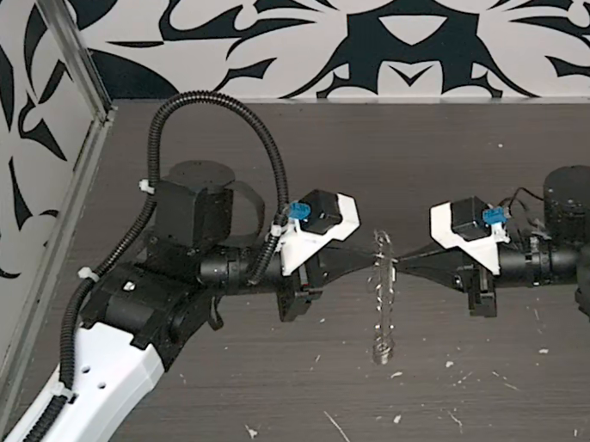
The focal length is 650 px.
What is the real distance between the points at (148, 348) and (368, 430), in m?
0.441
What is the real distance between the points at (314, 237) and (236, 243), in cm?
8.2
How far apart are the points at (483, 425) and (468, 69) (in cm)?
63.5
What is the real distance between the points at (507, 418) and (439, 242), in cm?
40.9
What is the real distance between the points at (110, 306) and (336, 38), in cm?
74.4
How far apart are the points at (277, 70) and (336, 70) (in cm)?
11.1
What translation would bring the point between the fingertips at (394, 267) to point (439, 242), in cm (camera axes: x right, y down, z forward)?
3.9, -3.5, -8.7
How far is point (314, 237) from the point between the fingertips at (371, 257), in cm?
12.1
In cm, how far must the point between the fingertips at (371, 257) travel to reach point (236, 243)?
14.7
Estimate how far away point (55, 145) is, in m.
1.128
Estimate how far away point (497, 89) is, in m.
1.265
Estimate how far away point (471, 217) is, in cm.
55.8
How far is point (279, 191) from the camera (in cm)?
56.4
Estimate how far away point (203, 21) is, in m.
1.140
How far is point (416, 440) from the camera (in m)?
0.852
